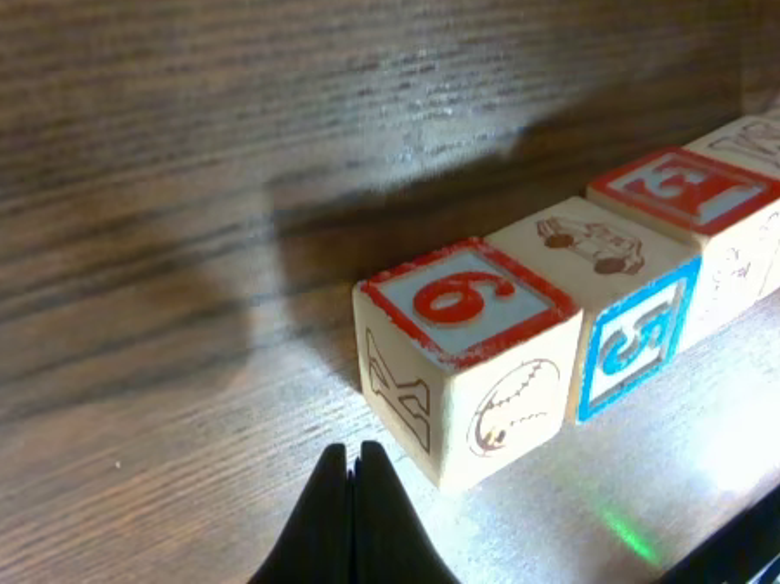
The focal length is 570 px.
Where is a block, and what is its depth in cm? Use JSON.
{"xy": [467, 323], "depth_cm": 9.3}
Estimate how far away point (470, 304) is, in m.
0.097
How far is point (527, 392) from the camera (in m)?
0.096
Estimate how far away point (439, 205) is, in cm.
10.7
